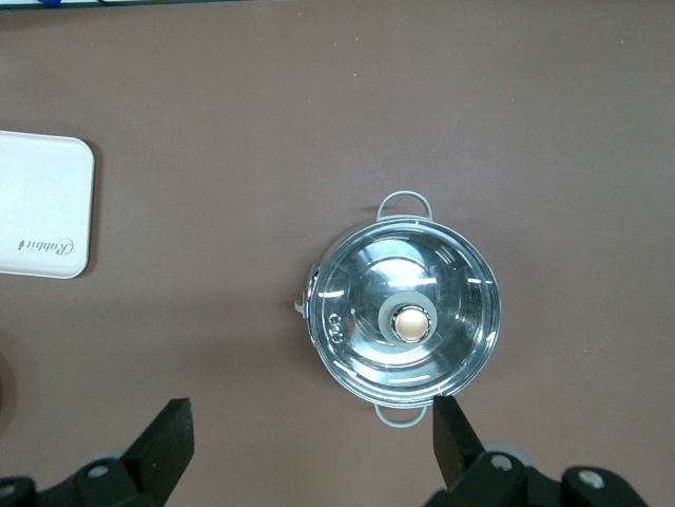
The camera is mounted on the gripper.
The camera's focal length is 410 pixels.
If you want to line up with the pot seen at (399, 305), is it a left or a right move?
Right

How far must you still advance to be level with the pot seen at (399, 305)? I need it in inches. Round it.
About 12 inches

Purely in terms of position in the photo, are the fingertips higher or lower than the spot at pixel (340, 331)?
Lower

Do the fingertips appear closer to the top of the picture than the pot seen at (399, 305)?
No

